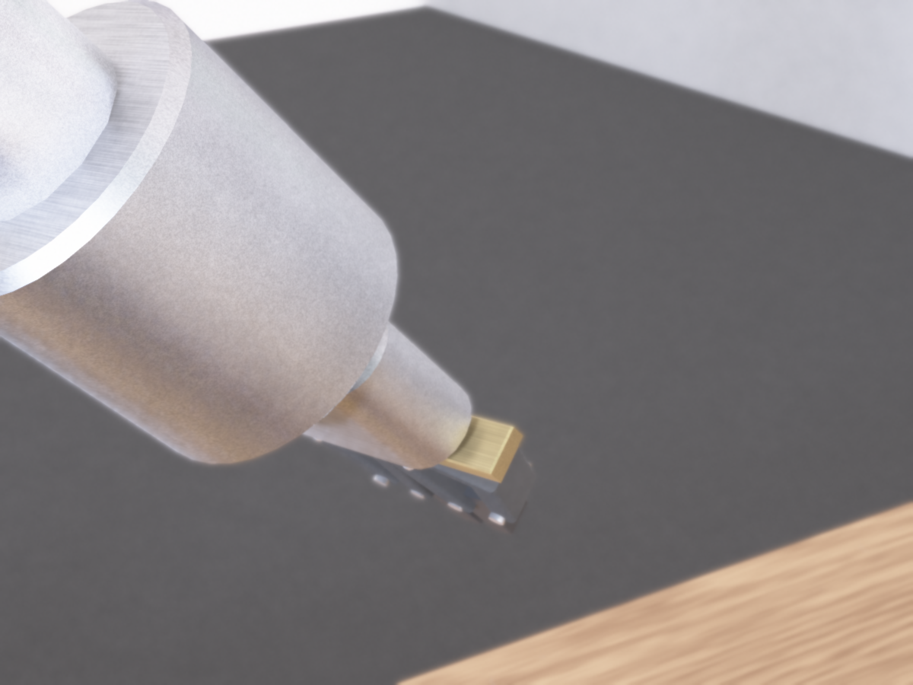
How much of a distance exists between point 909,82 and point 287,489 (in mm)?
2064

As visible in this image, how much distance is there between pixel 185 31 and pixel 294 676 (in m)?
1.775

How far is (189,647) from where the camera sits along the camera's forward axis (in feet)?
6.575

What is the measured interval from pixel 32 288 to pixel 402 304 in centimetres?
265.9

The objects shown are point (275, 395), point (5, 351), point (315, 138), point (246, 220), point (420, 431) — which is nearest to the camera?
point (246, 220)

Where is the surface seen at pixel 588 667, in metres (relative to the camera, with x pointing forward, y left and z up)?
(0.860, -0.084, -0.206)

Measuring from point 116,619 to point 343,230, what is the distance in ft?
6.196

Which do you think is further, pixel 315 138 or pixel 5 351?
pixel 315 138

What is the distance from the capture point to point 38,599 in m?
2.105

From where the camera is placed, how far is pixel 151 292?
0.260m

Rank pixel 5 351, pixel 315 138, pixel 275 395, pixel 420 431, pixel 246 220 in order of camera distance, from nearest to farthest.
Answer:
pixel 246 220 < pixel 275 395 < pixel 420 431 < pixel 5 351 < pixel 315 138

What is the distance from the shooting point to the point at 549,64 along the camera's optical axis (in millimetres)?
4262

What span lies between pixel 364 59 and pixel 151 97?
4.182 meters

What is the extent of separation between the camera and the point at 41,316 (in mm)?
259

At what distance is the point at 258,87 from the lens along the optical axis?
4.137 metres

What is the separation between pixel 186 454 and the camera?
310mm

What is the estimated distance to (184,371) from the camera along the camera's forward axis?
27.6 cm

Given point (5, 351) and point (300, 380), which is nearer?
point (300, 380)

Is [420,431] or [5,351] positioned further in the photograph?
[5,351]

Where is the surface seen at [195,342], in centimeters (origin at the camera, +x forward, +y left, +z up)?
(27.2, 5.2, 0.0)

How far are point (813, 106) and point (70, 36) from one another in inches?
144.90

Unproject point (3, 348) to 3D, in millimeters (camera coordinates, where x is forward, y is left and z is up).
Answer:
(2783, 929, -13)

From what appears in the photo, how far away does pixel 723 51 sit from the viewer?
3.903 m
